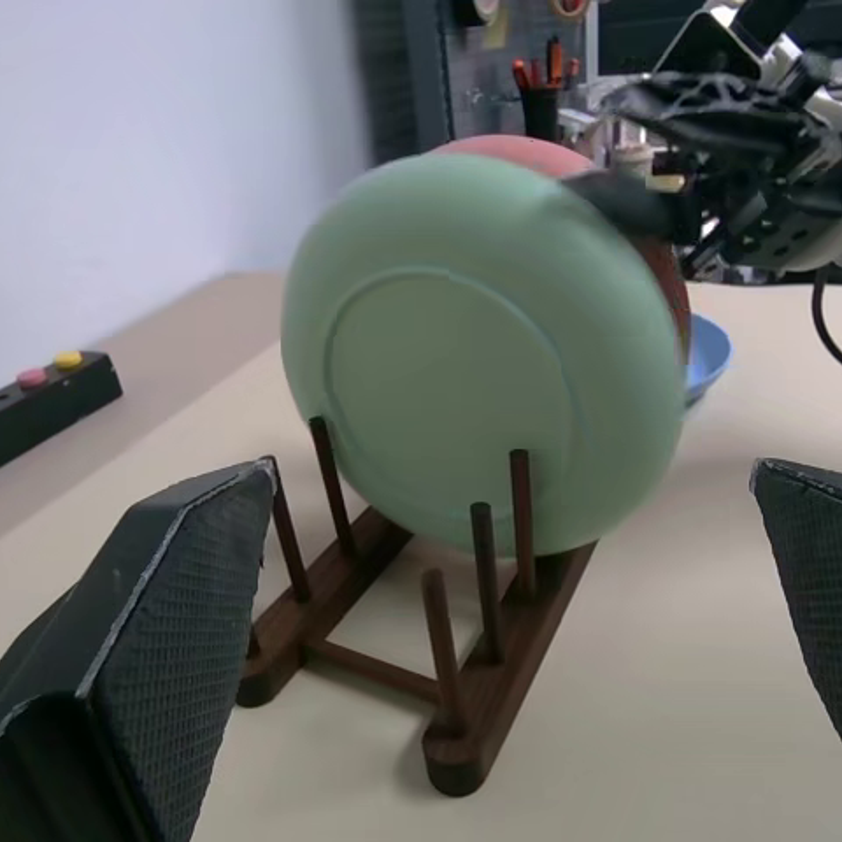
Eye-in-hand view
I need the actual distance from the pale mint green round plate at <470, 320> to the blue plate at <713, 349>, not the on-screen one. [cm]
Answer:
30.1 centimetres
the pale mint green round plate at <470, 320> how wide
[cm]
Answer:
17.4 centimetres
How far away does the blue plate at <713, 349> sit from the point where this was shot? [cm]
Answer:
50.2 centimetres
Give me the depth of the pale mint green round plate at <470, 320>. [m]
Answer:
0.264 metres
